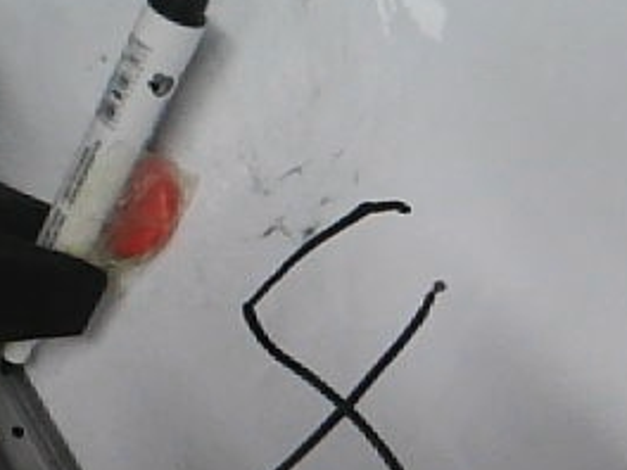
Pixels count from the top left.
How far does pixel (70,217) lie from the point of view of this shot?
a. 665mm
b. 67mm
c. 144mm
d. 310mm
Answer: d.
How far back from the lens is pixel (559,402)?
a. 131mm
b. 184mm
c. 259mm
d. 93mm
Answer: c.
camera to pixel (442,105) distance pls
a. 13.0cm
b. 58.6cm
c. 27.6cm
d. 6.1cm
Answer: c.
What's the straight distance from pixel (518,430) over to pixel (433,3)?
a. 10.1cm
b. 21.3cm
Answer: a.
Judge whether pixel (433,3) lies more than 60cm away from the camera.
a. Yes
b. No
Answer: b.
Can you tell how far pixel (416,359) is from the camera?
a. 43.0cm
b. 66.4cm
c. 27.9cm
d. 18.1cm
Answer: c.
